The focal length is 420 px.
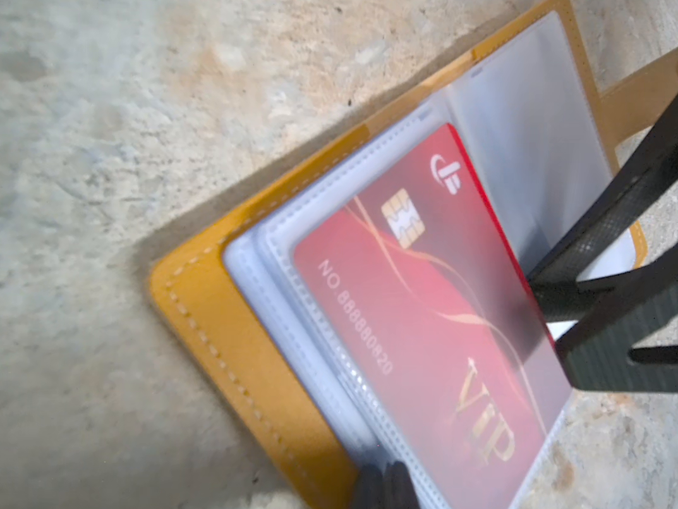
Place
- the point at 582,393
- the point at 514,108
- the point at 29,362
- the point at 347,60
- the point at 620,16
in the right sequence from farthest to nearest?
the point at 620,16 → the point at 582,393 → the point at 514,108 → the point at 347,60 → the point at 29,362

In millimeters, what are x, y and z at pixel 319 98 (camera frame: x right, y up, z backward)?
(-4, 34, -100)

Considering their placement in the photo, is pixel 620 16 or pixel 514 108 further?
pixel 620 16

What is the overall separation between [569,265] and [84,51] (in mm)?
123

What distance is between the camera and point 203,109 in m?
0.087

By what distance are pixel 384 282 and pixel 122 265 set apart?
0.050 meters

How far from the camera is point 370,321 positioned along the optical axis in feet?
0.293

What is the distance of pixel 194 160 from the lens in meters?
0.086

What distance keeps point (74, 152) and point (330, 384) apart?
6.1 centimetres

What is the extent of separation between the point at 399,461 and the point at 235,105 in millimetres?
79

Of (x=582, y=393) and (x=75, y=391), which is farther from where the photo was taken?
(x=582, y=393)

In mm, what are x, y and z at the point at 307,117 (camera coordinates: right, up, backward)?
(-7, 29, -98)

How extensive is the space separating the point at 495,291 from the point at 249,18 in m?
0.084

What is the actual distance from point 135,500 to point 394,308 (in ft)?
0.187

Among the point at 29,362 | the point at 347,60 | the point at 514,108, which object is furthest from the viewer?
the point at 514,108

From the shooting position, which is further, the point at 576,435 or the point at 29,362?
the point at 576,435

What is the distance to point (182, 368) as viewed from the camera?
0.083 m

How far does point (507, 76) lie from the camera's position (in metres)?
0.126

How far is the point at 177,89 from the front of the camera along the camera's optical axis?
85 millimetres

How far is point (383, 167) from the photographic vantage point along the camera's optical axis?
93mm

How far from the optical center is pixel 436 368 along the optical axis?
0.320 ft

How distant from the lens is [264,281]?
0.082 m

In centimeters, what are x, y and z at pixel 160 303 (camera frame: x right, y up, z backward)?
(-3.1, -0.8, -7.9)
